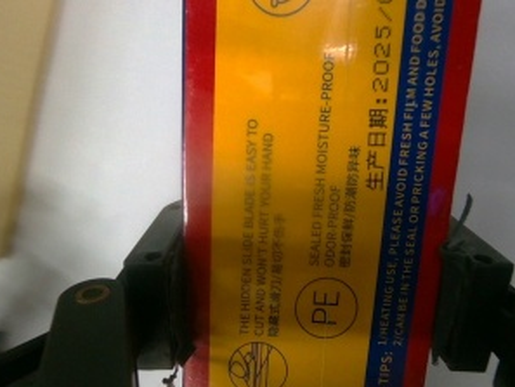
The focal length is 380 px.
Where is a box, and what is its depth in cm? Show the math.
Location: (326, 82)
Endpoints: (188, 208), (449, 208)
Span in pixels = 449 - 188 = 261 px
Real span: about 5.3 cm
Distance from the camera = focal length * real span / span in pixels = 380 * 5.3 / 261 = 7.7 cm
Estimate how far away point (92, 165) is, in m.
0.314
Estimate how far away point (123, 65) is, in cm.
29.7
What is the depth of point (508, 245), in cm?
17.1
